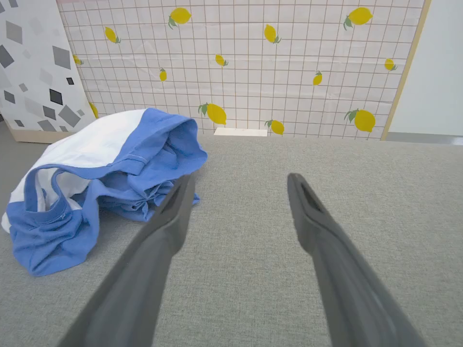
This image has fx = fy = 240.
<question>Any garment in view? Yes or no?</question>
<answer>Yes</answer>
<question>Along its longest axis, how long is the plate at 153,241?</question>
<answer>I can't answer that: there isn't a plate in the photo.</answer>
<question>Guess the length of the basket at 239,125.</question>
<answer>The camera can't see the basket from here.</answer>
